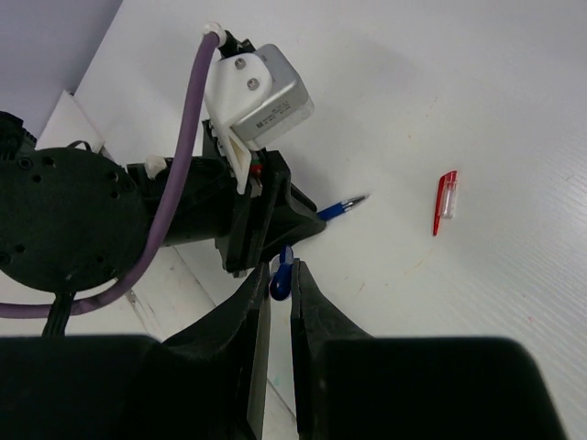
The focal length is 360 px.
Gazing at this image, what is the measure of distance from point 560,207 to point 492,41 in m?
0.137

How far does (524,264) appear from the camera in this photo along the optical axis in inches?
9.69

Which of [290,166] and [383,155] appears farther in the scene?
[290,166]

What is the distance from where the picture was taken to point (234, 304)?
0.099 m

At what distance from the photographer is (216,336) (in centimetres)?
7.6

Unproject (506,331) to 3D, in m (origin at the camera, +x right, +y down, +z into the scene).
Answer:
(0.145, 0.074, 0.246)

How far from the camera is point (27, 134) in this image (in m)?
0.196

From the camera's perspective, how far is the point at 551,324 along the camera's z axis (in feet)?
0.766

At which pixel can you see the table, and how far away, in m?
(477,83), 0.278 m

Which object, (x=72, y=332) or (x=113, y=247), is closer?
(x=113, y=247)

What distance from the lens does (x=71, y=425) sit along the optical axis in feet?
0.097

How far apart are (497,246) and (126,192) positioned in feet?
0.789

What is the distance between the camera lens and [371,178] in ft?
1.026

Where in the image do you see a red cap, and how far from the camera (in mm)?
[445, 203], 276 mm

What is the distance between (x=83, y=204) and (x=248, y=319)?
0.092 m

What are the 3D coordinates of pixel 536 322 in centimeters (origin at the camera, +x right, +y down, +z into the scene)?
(16.0, 6.6, 23.8)

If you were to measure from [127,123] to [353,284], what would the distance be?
1.345ft

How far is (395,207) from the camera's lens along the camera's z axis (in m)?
0.298
